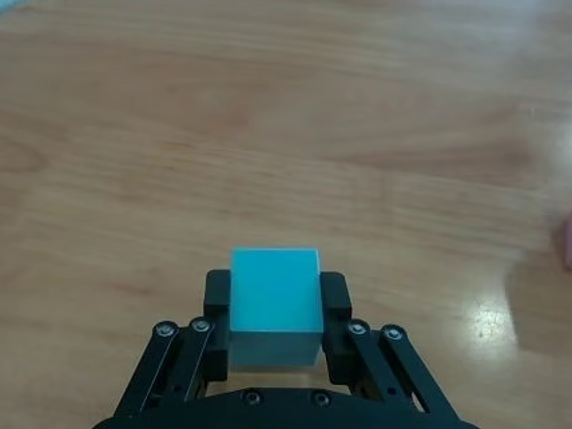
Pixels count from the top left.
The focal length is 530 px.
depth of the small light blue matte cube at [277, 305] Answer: About 167 mm
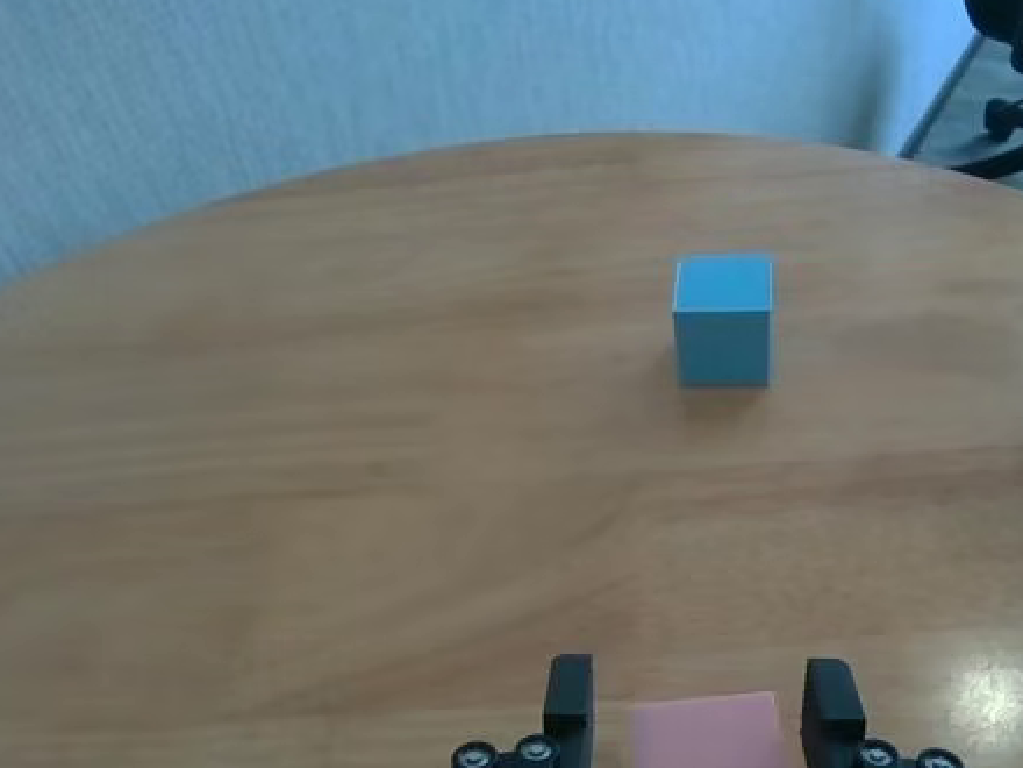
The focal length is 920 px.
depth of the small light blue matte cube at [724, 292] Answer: About 283 mm
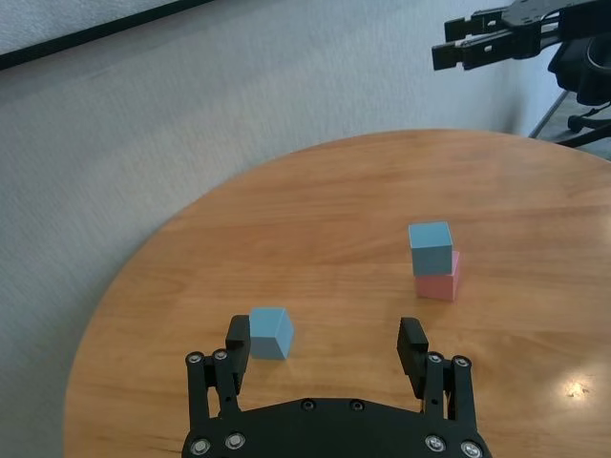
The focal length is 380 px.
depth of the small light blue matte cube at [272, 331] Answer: About 291 mm
